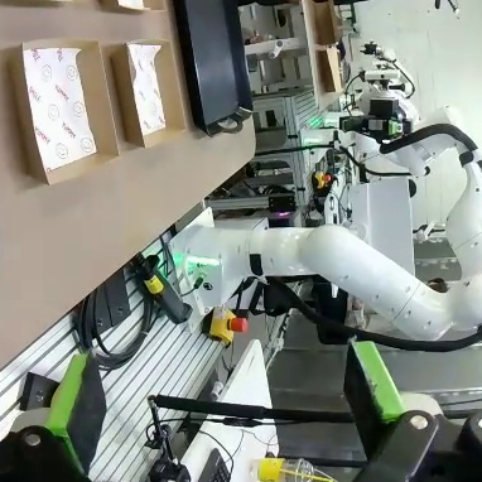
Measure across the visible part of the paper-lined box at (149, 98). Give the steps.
Actual span ≈ 15.3 cm
Opposite edges: (139, 42), (158, 142)
Span in pixels = √((158 − 139)² + (142 − 42)²) = 102 px
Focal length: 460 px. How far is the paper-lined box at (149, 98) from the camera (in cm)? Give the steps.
Depth = focal length × actual span ÷ span in pixels = 460 × 15.3 ÷ 102 = 69.0 cm
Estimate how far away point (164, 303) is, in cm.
90.9
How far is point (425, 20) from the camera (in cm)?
415.3
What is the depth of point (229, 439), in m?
1.06
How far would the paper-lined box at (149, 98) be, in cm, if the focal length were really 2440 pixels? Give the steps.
Depth = focal length × actual span ÷ span in pixels = 2440 × 15.3 ÷ 102 = 366.0 cm
